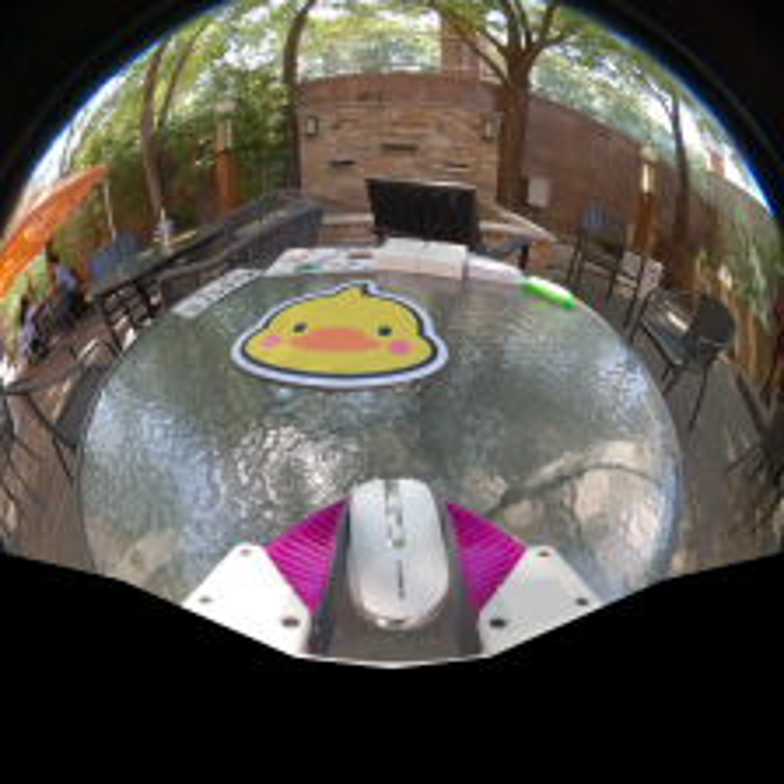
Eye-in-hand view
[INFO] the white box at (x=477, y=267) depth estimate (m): 0.493
